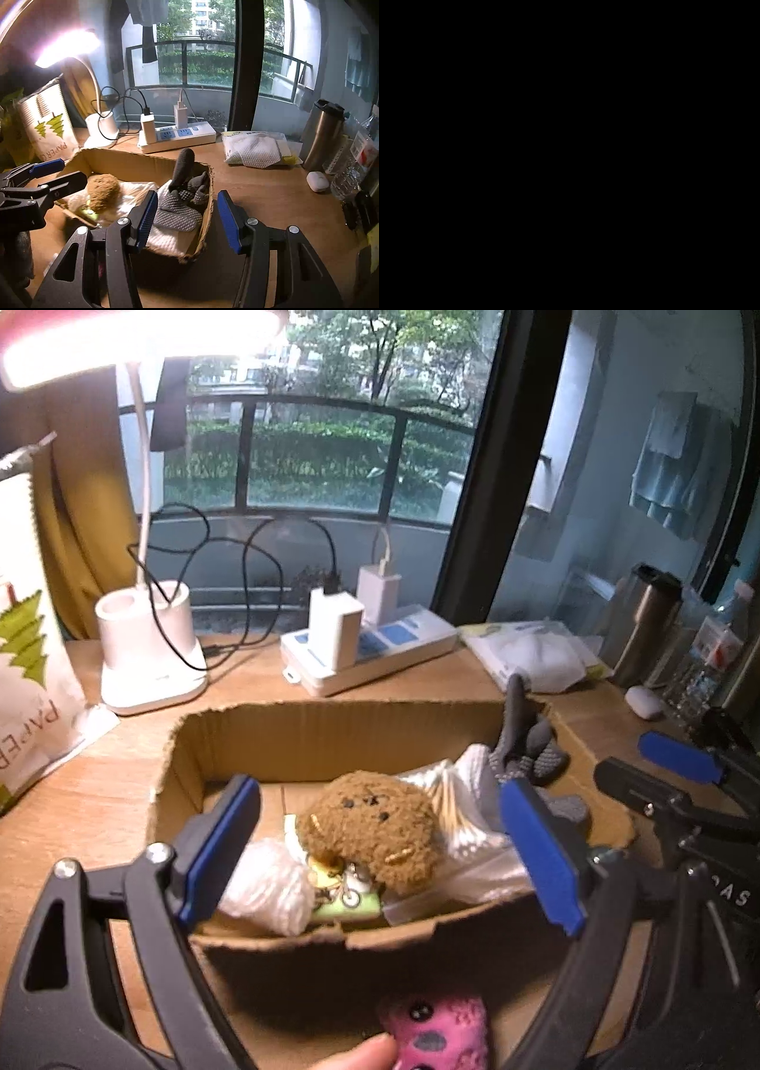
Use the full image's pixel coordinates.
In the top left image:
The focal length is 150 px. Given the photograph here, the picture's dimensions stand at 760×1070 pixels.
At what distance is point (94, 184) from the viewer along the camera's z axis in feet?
0.589

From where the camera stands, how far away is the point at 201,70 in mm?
416

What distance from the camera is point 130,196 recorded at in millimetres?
195

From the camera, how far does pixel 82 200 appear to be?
0.179 meters

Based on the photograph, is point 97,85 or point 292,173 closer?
point 292,173

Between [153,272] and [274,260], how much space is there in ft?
0.556

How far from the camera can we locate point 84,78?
29.9cm

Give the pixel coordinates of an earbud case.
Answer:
(318, 181)

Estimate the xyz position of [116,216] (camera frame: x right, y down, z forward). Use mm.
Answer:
(-95, 83, 167)

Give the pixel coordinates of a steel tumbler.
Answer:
(322, 135)

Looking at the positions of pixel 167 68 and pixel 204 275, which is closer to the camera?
pixel 204 275

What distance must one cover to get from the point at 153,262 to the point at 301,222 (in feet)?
0.812

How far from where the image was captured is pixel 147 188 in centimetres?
21.3

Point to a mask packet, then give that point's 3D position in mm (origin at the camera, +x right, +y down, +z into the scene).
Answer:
[256,149], at (147, -10, 287)

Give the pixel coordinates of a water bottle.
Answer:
[355,166]

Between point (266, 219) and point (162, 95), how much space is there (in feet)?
1.547

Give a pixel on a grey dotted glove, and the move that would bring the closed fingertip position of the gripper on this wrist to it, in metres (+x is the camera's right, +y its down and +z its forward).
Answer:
(184,196), offset (-0.004, 0.022, 0.067)

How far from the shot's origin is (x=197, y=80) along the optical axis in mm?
441

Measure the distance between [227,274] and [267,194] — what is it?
0.521 ft

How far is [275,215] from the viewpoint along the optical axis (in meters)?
0.198

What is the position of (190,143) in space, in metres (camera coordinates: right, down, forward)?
(0.007, -0.027, 0.350)

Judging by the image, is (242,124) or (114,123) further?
(242,124)
